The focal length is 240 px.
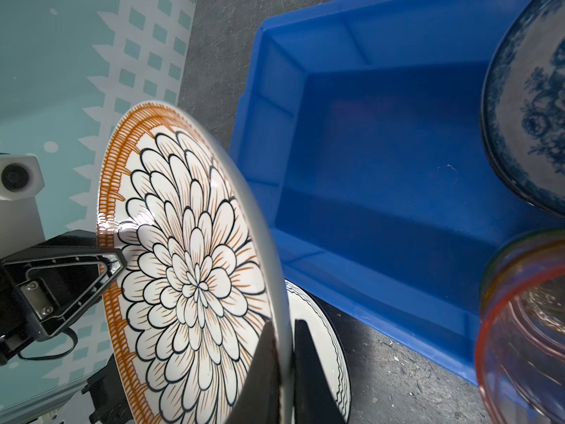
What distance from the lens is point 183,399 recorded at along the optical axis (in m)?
0.176

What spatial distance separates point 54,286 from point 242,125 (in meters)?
0.216

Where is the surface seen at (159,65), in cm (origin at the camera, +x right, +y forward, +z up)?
(-30.3, 57.7, 33.9)

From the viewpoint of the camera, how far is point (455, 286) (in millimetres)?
225

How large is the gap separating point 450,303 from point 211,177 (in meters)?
0.242

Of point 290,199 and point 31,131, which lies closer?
point 290,199

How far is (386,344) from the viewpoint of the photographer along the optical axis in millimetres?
267

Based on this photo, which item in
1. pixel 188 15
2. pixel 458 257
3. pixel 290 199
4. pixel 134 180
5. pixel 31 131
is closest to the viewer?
pixel 134 180

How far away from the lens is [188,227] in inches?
6.69

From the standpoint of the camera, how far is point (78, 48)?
464 mm

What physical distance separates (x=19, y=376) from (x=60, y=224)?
13.21 inches

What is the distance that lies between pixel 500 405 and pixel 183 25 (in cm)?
79.2

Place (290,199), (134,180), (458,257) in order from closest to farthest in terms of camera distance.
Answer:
(134,180) → (458,257) → (290,199)

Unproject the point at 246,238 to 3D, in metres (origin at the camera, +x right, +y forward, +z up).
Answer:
(-0.019, 0.128, -0.013)

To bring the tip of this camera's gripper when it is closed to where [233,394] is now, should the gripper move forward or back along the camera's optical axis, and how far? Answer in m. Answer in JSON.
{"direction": "forward", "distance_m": 0.050}

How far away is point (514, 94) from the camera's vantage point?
130 millimetres

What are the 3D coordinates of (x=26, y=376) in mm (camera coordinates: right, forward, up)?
(-585, 567, -351)

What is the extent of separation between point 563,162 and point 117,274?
0.997ft

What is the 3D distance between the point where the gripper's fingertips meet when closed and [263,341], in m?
0.014

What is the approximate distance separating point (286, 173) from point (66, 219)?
1.714 ft

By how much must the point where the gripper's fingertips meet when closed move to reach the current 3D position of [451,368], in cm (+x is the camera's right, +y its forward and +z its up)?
(10.7, 5.6, -4.6)

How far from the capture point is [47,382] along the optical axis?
604mm

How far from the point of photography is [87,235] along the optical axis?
22.0 centimetres

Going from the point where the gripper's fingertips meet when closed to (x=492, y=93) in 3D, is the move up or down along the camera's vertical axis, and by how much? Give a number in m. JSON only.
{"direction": "up", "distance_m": 0.104}

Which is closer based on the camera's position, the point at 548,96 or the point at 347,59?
the point at 548,96

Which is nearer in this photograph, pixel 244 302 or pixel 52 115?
pixel 244 302

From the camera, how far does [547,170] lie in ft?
0.422
